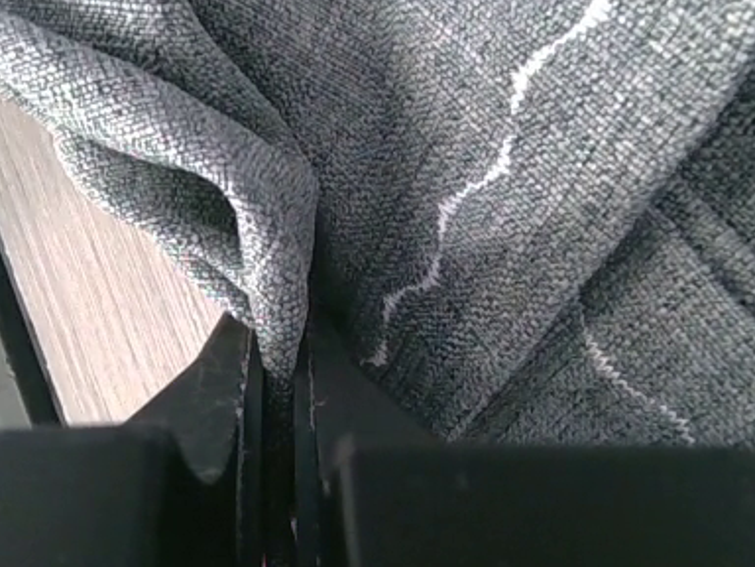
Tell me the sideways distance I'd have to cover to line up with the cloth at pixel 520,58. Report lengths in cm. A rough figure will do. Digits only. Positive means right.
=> 3
